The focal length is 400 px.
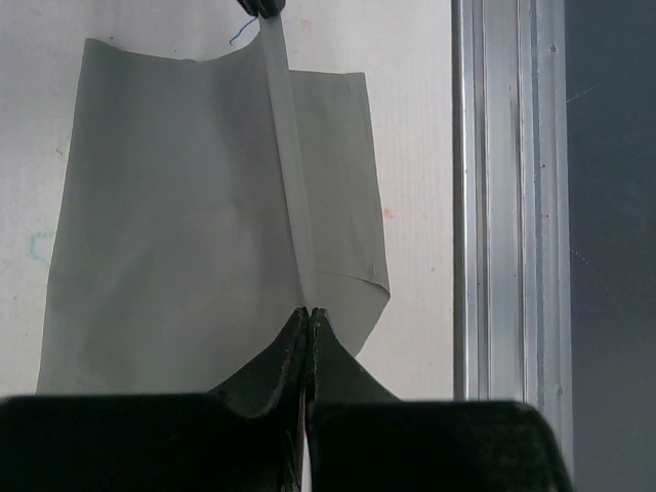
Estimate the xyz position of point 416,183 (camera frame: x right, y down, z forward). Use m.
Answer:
(0.051, -0.041, 0.251)

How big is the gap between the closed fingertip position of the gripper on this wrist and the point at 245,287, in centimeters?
7.8

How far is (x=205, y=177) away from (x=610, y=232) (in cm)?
28.8

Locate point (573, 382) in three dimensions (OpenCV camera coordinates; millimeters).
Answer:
(169, 95, 280)

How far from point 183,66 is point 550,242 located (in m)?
0.257

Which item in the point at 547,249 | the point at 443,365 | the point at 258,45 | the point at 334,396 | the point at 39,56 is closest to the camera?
the point at 334,396

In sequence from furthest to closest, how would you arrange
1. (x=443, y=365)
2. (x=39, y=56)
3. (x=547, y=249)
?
(x=547, y=249)
(x=443, y=365)
(x=39, y=56)

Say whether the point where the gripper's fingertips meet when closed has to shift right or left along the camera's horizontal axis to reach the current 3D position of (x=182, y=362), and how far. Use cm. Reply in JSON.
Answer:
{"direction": "left", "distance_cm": 6.9}

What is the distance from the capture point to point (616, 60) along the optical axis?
0.991 feet

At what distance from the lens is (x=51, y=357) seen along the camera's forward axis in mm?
183

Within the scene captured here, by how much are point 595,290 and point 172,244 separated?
28.8 centimetres

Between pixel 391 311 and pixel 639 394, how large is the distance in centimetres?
21.8

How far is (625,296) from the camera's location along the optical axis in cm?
29.9

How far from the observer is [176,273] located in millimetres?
203

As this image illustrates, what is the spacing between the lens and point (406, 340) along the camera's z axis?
0.245 metres

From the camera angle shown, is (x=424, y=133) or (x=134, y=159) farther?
(x=424, y=133)

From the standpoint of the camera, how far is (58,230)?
18.6 cm

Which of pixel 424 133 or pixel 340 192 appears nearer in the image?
pixel 340 192

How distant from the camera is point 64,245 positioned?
18.6cm

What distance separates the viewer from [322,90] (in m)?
0.232

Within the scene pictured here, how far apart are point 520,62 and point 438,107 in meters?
0.075

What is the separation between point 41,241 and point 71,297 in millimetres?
29

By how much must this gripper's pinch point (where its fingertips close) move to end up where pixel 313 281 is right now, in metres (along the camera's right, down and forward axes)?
(-0.004, -0.006, 0.076)

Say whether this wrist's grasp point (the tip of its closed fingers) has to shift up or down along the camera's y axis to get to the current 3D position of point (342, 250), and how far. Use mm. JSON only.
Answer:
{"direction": "up", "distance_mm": 24}

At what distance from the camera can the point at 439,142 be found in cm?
25.7

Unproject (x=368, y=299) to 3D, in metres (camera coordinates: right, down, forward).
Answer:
(0.020, 0.030, 0.237)

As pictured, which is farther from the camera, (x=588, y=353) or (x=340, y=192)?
(x=588, y=353)
